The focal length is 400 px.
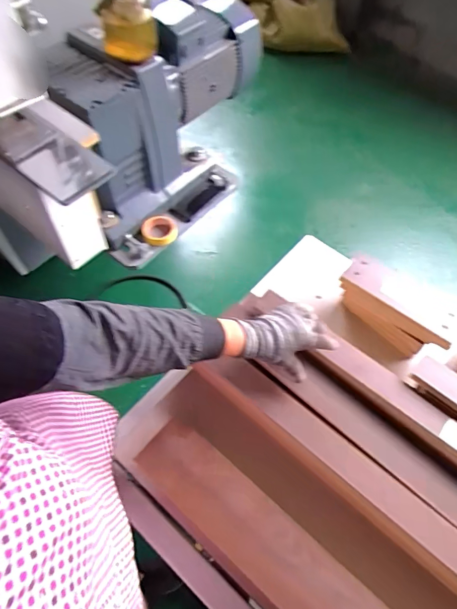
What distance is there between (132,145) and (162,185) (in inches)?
7.35

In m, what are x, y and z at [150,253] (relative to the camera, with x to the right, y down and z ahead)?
(-0.221, -0.144, 1.145)

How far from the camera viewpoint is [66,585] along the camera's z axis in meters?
0.277

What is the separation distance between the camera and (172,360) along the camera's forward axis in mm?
493

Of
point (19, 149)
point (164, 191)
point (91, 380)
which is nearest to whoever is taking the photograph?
point (91, 380)

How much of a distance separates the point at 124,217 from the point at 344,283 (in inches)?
26.15

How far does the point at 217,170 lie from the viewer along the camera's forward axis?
1.279 metres

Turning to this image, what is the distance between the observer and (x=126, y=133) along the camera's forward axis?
97.2 centimetres

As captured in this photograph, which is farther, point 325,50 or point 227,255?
point 325,50

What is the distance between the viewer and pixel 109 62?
3.062 ft

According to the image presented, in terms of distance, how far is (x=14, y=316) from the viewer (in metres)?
0.339

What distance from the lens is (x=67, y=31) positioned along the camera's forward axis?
993mm

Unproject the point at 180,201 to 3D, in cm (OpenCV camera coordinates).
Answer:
(-14.9, -32.1, 125.2)

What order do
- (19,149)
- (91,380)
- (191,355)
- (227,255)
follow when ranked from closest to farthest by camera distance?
(91,380), (191,355), (19,149), (227,255)

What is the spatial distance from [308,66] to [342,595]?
271.9 cm

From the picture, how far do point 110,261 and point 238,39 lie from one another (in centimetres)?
88.3

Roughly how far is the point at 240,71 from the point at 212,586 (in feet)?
3.893

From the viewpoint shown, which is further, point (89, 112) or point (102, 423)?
point (89, 112)

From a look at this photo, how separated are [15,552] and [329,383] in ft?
1.736

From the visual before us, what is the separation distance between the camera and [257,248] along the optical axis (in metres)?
1.868

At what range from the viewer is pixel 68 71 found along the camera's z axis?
956 mm

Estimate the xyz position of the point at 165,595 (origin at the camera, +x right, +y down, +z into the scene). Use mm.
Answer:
(-184, 847, 1174)
